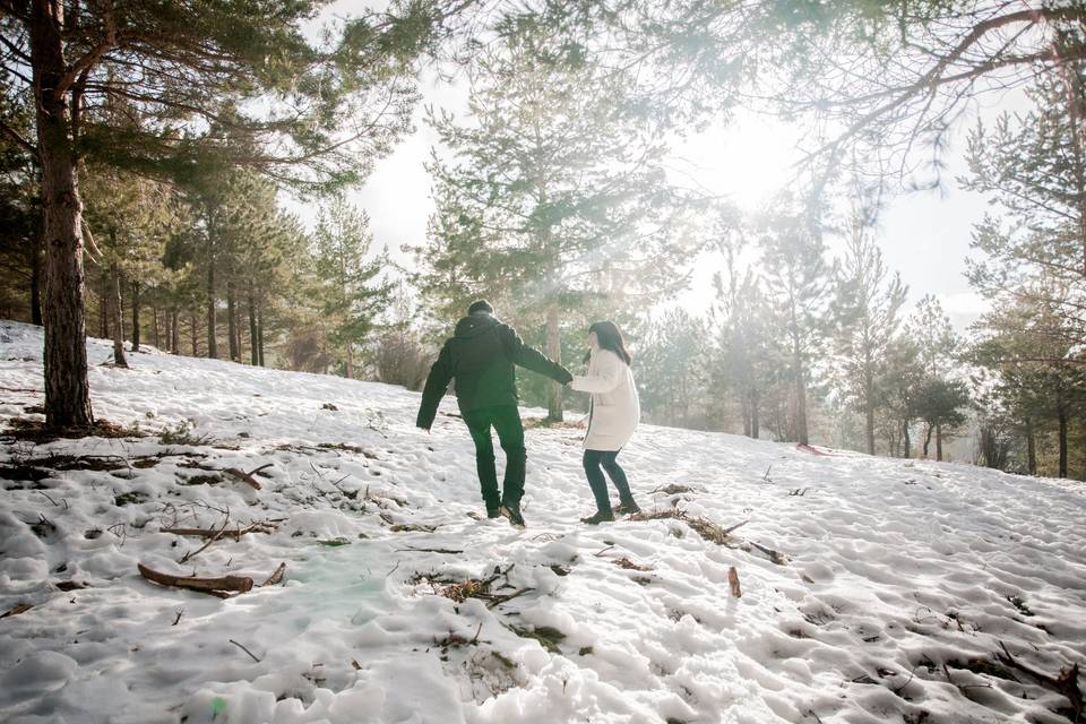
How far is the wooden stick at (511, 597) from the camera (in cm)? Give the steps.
Edge pixels: (487, 606), (532, 588)
Real span ≈ 26.4 cm
Apparent span = √((532 − 487)² + (606 − 588)²) = 48 px
Focal length ≈ 450 px
Distance = focal length × real span ÷ apparent span = 450 × 26.4 ÷ 48 = 247.5 cm
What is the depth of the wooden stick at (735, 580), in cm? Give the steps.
Edge pixels: (731, 566), (737, 598)
Real span ≈ 21.9 cm
Apparent span = √((737 − 731)² + (598 − 566)²) = 33 px
Distance = focal length × real span ÷ apparent span = 450 × 21.9 ÷ 33 = 298.6 cm
